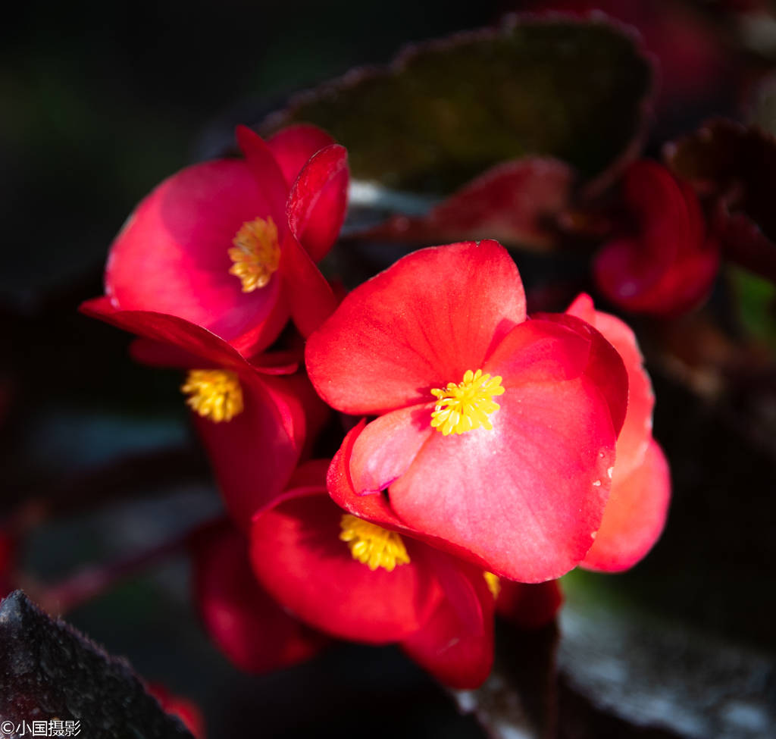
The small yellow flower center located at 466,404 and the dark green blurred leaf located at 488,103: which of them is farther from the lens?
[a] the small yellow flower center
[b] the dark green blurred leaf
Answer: b
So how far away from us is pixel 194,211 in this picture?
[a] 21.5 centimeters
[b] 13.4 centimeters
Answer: b
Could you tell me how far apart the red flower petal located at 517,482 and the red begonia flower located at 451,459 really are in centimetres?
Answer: 0.7 centimeters.
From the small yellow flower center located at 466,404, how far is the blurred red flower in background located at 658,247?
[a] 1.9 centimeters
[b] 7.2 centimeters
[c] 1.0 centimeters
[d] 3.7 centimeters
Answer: d
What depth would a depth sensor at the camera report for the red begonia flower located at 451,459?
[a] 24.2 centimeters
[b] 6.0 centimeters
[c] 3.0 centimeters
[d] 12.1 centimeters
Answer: d
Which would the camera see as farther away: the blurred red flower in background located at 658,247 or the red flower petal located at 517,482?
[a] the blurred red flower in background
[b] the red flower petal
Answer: a
